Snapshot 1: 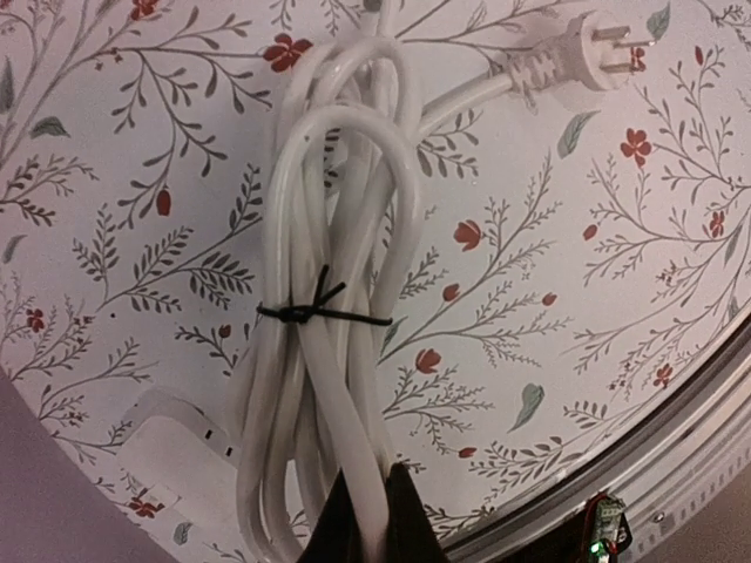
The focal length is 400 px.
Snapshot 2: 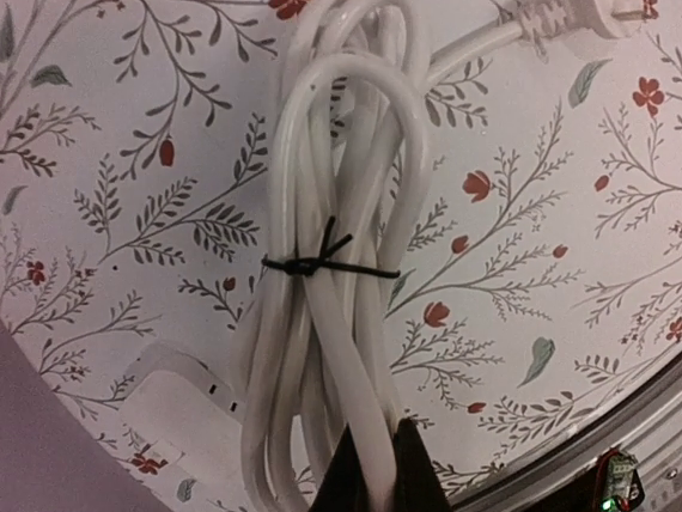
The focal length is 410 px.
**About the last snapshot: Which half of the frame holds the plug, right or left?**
right

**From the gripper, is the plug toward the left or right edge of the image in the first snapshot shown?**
right

